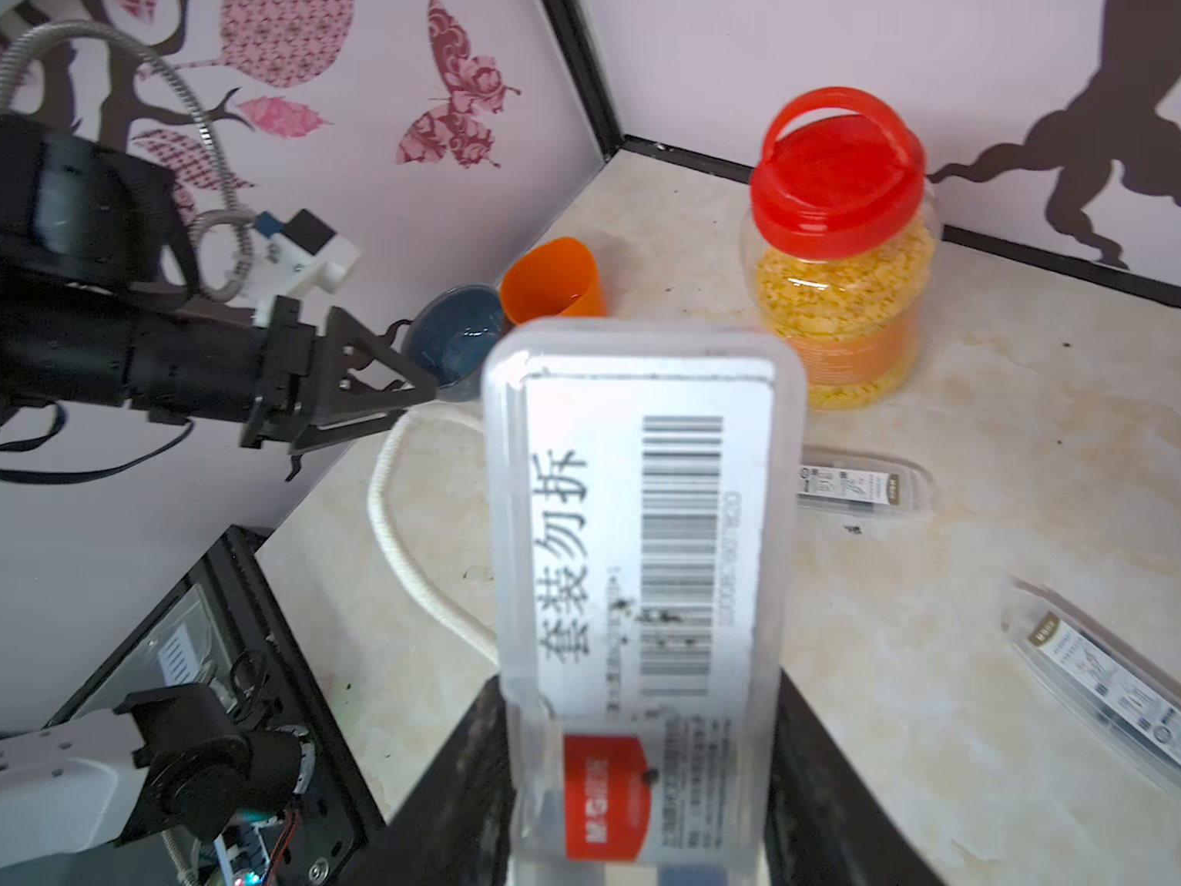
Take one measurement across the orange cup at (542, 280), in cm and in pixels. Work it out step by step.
True size: about 11.7 cm
Endpoints: (501, 284), (598, 275)
Apparent size = sqrt((598 - 501)^2 + (284 - 275)^2) = 97 px
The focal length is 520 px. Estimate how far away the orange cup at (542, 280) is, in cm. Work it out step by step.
Distance from the camera = focal length * true size / apparent size = 520 * 11.7 / 97 = 62.7 cm
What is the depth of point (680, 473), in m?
0.07
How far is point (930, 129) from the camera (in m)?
0.49
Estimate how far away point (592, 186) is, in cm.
76.4
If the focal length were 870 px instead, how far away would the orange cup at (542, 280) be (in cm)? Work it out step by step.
Distance from the camera = focal length * true size / apparent size = 870 * 11.7 / 97 = 104.9 cm
